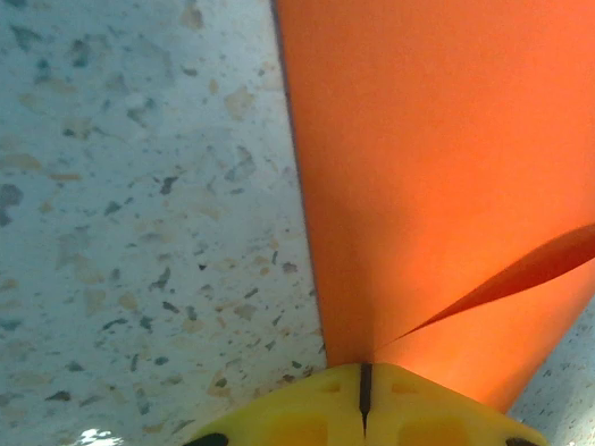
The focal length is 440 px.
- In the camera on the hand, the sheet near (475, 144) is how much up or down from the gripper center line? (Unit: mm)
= up by 48
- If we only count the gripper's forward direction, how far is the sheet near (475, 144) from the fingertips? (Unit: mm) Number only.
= 15
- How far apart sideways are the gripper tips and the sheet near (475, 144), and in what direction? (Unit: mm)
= right by 20
